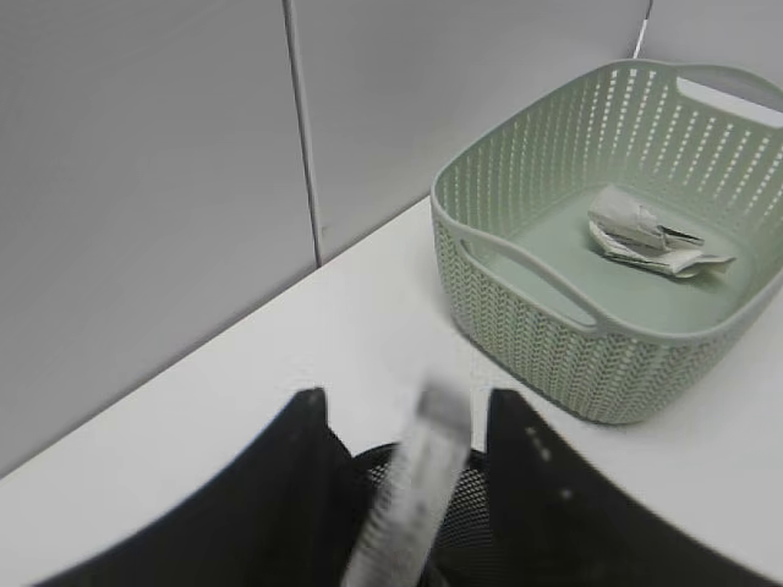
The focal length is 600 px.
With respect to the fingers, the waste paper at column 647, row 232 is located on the right.
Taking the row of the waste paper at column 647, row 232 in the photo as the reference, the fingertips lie below it.
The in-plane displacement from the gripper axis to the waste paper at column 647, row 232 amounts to 14.5 centimetres right and 3.0 centimetres down.
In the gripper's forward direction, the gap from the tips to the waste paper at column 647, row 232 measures 23.8 centimetres.
